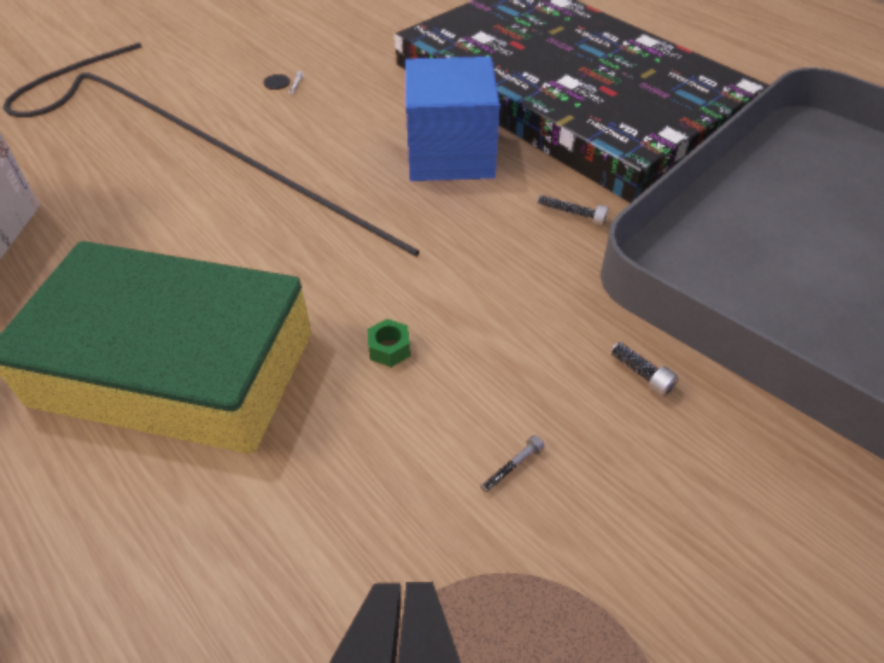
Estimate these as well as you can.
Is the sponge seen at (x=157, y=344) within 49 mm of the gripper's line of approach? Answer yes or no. no
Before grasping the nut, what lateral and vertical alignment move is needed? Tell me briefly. About 18 mm to the left and 2 mm up.
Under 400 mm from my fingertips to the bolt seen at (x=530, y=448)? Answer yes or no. yes
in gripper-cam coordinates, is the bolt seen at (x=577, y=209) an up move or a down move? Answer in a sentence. The answer is up.
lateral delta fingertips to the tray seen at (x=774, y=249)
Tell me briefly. 183 mm to the right, approximately.
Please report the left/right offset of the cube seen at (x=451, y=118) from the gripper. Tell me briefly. Roughly 12 mm to the right.
